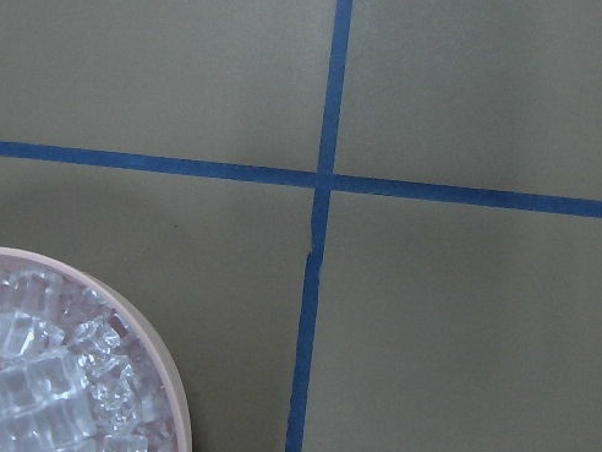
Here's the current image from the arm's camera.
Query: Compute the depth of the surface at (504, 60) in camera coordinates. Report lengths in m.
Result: Looks like 0.350 m.
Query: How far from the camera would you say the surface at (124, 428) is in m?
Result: 0.300 m or so.
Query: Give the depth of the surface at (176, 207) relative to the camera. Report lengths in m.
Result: I'd say 0.358 m.
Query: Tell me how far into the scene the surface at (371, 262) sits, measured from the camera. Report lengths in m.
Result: The surface at (371, 262) sits about 0.349 m away.
